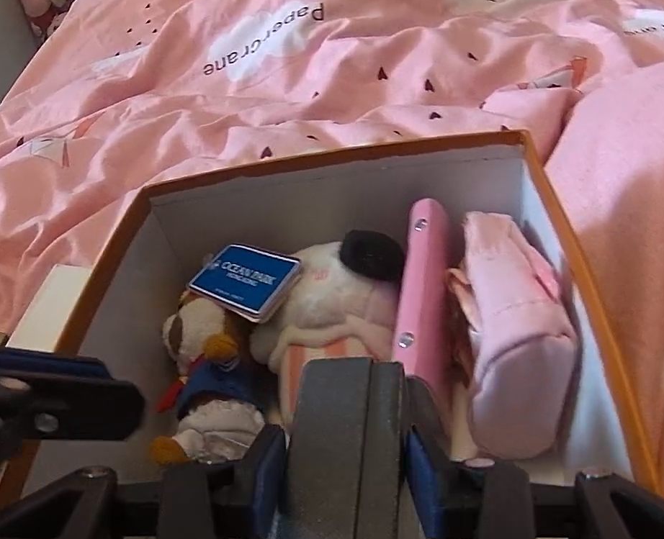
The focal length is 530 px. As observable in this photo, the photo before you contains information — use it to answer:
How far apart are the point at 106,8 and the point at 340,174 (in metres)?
0.922

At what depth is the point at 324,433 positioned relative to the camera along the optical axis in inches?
5.31

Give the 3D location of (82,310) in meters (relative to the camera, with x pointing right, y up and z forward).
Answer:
(-0.114, -0.017, 0.229)

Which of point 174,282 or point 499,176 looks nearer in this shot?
point 499,176

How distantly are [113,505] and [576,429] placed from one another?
0.189 meters

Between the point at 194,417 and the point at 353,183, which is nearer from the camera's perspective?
the point at 194,417

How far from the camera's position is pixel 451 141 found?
0.268 meters

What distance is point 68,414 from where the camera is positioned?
12.7 centimetres

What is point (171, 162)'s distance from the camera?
0.474 m

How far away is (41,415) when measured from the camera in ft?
0.386

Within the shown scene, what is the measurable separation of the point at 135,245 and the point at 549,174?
265 millimetres

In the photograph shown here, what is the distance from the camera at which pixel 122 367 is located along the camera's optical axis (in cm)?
25.2

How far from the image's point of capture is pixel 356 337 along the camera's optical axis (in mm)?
252

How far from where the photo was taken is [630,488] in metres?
0.077

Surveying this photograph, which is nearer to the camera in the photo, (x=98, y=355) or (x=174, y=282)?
(x=98, y=355)

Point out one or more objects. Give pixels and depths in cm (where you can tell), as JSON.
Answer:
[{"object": "cream box", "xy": [58, 304]}, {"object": "white plush toy", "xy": [328, 300], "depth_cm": 25.9}, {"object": "pink pouch", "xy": [516, 329], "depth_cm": 19.6}, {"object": "blue tag", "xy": [244, 281], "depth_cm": 27.9}, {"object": "pink flat case", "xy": [425, 286], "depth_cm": 23.9}, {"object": "grey box", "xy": [346, 458], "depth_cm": 12.8}]

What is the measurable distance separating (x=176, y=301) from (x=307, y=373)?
18.2 cm

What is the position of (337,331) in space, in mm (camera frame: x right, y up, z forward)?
(3, -29, 253)
